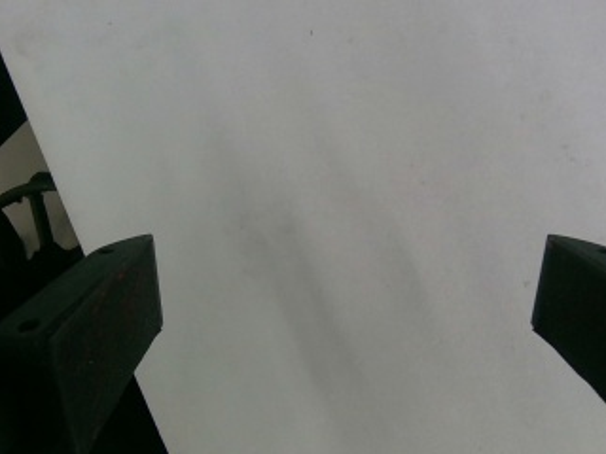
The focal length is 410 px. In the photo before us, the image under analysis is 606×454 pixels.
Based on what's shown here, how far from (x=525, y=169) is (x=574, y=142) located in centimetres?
2.2

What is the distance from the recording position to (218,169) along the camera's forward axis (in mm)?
173

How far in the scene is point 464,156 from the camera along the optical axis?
0.549 ft

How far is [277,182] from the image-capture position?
0.172 m

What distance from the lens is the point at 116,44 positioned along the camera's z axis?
17.4 centimetres

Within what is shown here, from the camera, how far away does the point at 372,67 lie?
6.64 inches

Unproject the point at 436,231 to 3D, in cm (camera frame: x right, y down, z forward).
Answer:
(5.5, 0.2, 16.9)

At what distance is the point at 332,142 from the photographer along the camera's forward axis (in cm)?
17.0

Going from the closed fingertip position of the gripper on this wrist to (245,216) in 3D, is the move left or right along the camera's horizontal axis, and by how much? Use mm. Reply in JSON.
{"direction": "left", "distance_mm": 34}

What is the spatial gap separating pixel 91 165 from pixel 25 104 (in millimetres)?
39

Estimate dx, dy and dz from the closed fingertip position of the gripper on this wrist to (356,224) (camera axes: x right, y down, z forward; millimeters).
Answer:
(12, -10, 58)

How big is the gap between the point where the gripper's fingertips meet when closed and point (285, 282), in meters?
0.064

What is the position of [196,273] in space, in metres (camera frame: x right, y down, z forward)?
(-0.045, 0.020, 0.174)

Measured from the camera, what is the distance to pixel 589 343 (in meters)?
0.081

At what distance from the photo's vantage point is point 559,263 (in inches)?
3.55

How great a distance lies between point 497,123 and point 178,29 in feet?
0.453

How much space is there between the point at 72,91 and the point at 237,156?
0.251ft

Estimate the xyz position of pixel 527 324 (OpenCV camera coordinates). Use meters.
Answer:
(0.092, 0.040, 0.167)

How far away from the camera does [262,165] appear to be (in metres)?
0.172

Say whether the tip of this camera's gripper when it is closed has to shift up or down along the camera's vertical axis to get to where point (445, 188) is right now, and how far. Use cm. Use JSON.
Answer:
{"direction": "up", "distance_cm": 2.4}

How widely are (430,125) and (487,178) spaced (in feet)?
0.104

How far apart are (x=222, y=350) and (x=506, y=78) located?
16.3cm
